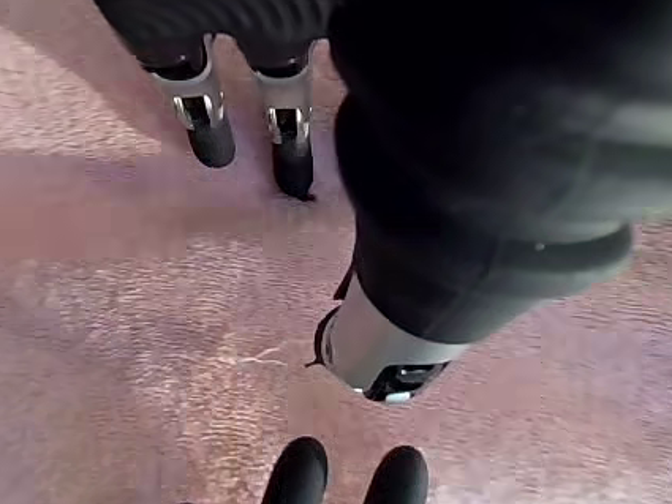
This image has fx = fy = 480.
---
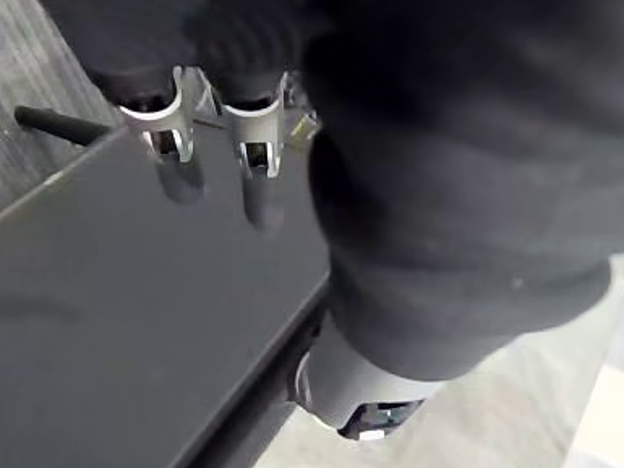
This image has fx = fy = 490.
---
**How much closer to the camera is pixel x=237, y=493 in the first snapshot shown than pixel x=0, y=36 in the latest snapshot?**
47.1 cm

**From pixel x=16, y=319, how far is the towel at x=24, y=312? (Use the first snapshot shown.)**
0.4 cm

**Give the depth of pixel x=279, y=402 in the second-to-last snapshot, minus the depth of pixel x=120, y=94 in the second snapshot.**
6.2 cm

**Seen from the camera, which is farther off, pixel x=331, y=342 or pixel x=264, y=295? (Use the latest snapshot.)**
Pixel x=264, y=295

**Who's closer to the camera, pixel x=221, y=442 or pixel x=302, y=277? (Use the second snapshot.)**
Pixel x=221, y=442

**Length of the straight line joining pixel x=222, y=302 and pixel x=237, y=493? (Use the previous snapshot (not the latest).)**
7.0 cm

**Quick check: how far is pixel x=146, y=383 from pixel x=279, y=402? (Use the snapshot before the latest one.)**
5.1 cm

